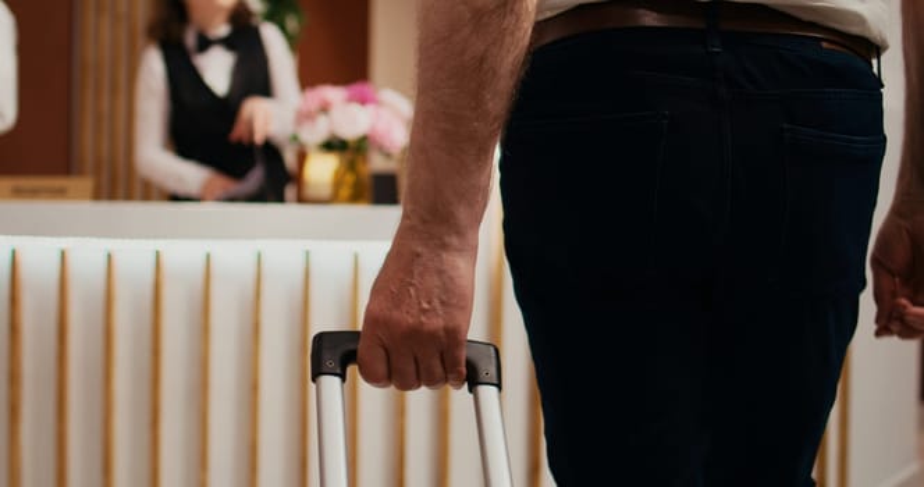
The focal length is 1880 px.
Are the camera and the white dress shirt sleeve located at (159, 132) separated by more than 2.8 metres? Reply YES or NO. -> YES
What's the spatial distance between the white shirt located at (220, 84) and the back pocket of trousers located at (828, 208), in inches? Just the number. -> 88.0
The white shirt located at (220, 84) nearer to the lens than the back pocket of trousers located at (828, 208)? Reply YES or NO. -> NO
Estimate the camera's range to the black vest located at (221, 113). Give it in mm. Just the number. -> 4104
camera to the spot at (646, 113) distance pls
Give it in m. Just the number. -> 2.098
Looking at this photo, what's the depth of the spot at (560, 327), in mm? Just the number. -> 2140
